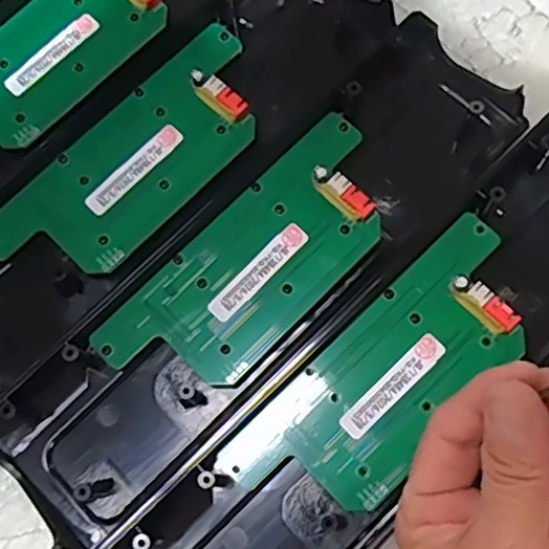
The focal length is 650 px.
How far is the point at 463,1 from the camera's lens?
30.1 cm

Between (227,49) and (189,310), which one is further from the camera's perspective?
(227,49)

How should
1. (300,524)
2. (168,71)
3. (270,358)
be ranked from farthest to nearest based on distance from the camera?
(168,71)
(270,358)
(300,524)

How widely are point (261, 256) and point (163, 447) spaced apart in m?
0.084

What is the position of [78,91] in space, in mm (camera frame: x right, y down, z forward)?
(-86, -80, 291)

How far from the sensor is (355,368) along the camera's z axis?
24.7 centimetres

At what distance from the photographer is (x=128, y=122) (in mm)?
284

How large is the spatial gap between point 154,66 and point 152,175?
52mm

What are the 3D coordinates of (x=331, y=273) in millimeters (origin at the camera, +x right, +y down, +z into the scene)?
(23, 0, 262)

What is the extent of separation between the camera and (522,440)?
0.159m

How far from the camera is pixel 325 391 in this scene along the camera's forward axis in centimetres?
24.5

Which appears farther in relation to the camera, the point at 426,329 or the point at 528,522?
the point at 426,329

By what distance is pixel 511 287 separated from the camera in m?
0.257

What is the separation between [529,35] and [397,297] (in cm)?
14.0

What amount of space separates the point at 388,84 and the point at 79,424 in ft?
0.636

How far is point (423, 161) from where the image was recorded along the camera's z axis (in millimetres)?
283

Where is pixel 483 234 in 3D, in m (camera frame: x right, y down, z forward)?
(0.084, -0.016, 0.259)

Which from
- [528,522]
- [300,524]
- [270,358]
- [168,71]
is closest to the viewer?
[528,522]

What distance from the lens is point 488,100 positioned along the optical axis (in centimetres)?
28.1

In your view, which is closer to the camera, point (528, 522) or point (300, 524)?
point (528, 522)

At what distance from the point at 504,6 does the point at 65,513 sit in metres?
0.285

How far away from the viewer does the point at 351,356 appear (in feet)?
0.818

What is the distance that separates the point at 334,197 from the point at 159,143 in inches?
3.09
